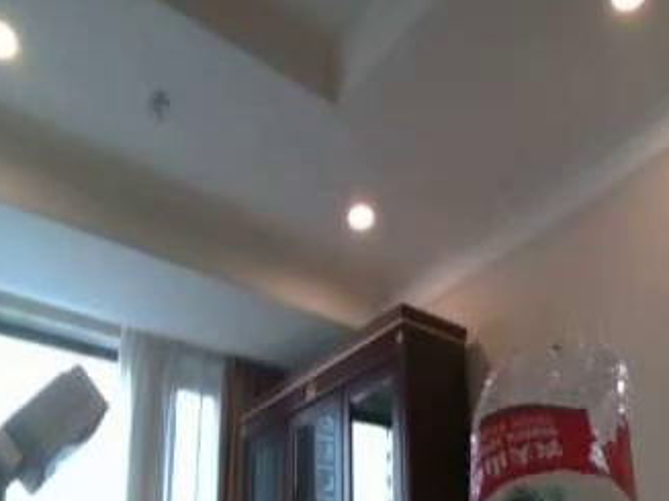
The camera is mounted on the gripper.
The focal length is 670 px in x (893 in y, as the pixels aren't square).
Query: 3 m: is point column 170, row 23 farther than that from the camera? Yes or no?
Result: No
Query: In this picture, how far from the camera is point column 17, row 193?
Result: Approximately 2.97 m
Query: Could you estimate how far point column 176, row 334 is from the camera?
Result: Approximately 3.90 m
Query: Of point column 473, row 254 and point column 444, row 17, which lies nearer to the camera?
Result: Point column 444, row 17
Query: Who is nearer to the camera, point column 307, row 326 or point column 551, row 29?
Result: Point column 551, row 29
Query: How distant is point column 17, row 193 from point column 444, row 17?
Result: Approximately 1.85 m
